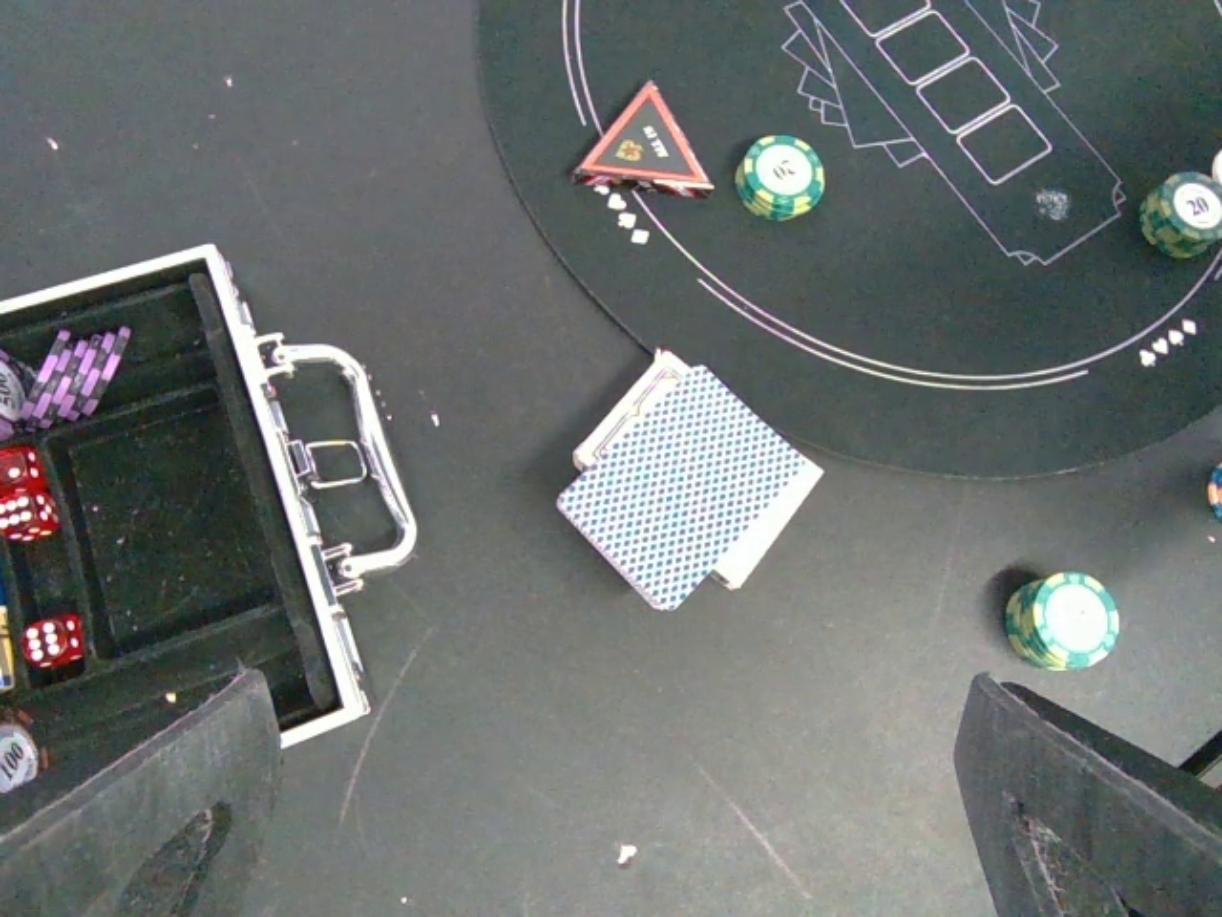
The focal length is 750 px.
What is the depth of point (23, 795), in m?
0.061
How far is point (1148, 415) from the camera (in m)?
0.371
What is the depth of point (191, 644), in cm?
29.1
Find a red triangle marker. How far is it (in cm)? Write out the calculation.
Position in the image: (642, 151)
Opposite edges: (609, 128), (691, 196)
Size in pixels = √((691 − 609)² + (196 − 128)²) = 107 px
Real size ≈ 5.3 cm
Distance from the camera = focal length × real size ÷ size in pixels = 750 × 5.3 ÷ 107 = 37.1 cm
